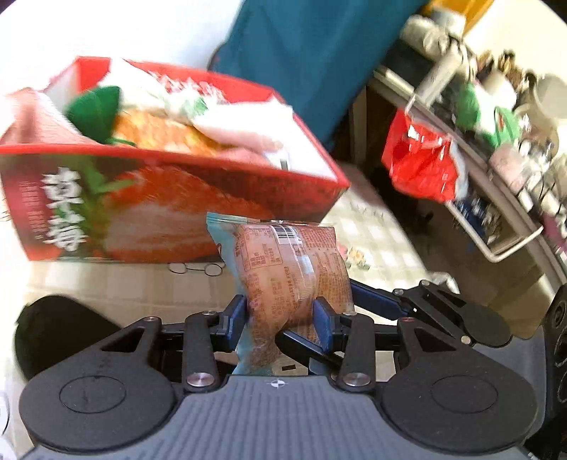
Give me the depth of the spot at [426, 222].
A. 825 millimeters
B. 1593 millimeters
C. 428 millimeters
A

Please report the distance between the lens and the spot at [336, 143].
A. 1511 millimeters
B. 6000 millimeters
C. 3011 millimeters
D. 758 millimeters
D

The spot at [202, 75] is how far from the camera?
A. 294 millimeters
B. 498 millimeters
A

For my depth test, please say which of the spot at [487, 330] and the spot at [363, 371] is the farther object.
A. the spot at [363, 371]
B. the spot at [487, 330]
B

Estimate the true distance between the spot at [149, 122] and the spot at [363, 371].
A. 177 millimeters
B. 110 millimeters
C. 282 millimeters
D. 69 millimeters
C

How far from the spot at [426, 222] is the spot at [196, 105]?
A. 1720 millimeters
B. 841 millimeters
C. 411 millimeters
B

